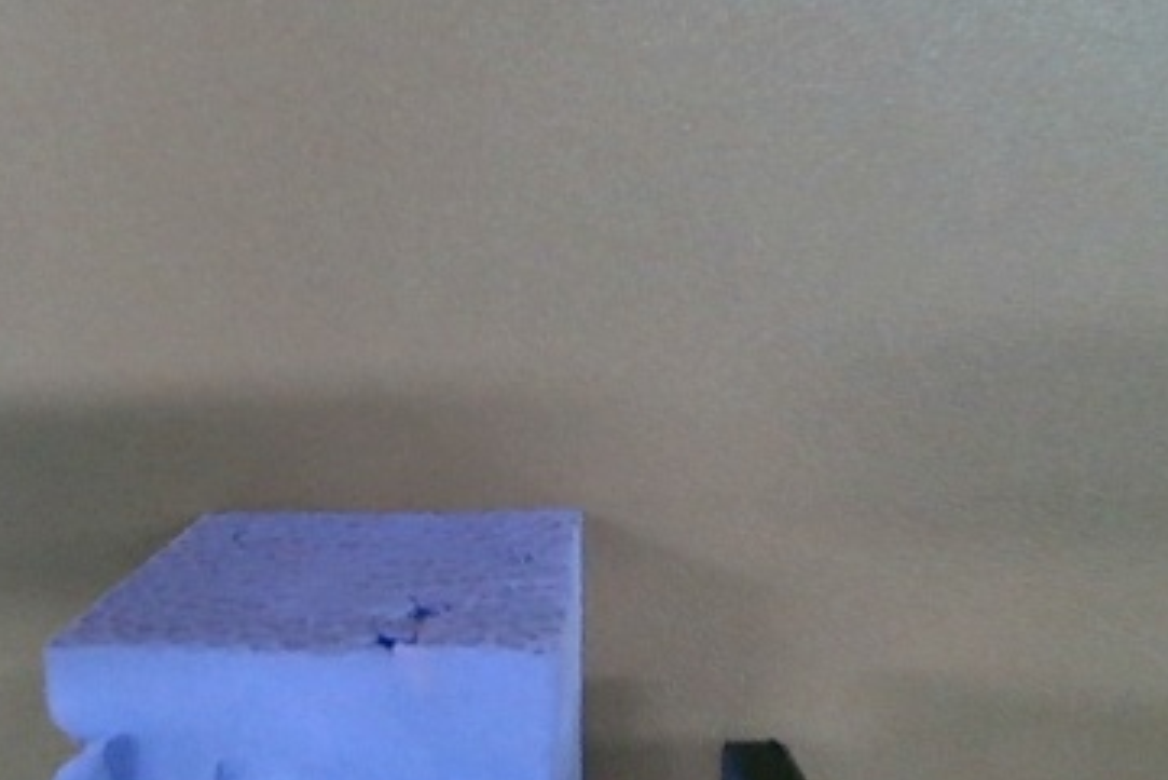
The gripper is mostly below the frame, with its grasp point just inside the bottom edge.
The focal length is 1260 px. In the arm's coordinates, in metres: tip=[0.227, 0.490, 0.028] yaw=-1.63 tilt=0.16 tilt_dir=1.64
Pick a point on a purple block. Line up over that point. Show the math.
Purple block: at (321, 775)
Going straight down, the gripper lands at: (355, 764)
Gap right in the image ≈ 0.005 m, ignoring height (the point only appears left of the landing spot because of the viewpoint)
Gap up in the image ≈ 0.017 m
Image right, in the arm's axes = (cos(yaw), sin(yaw)) = (cos(-1.63), sin(-1.63)) = (-0.059, -0.998)
Image up, in the arm's axes = (-sin(yaw), cos(yaw)) = (0.998, -0.059)
Move = gap right · image right + gap up · image up = 0.005 · (-0.059, -0.998) + 0.017 · (0.998, -0.059) = (0.017, -0.006) m
New position = tip + move = (0.227, 0.490) + (0.017, -0.006) = (0.244, 0.484) m
Distance to move = √(0.017² + (-0.006)²) = 0.018 m
Lined up before the move (within 0.02 m)? 0.018 < 0.02, so yes
